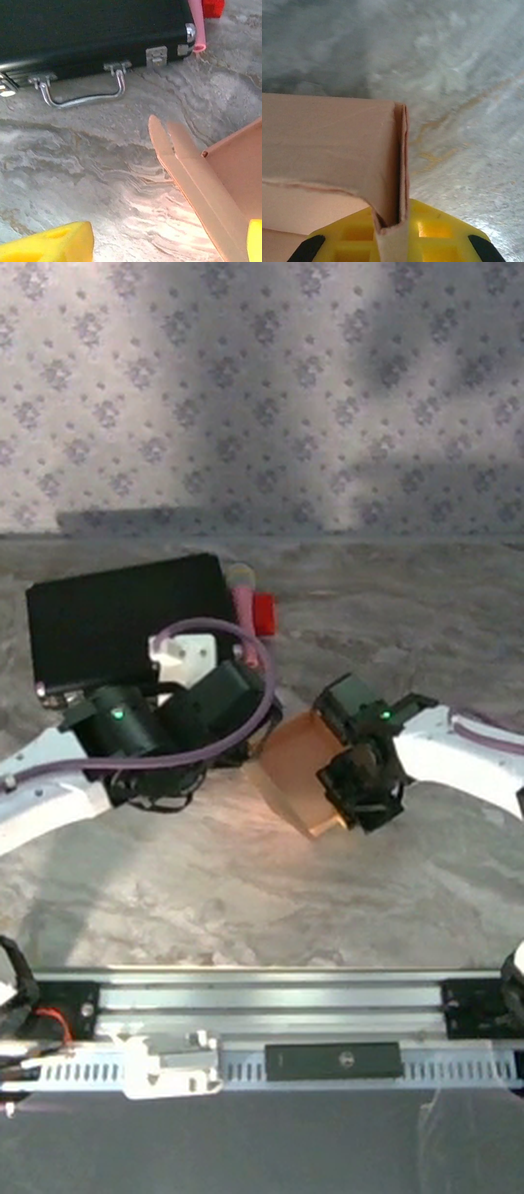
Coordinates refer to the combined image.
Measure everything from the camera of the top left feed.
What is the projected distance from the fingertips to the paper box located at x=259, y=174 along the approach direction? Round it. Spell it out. twenty-one centimetres
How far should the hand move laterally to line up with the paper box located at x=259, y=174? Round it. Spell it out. eleven centimetres right
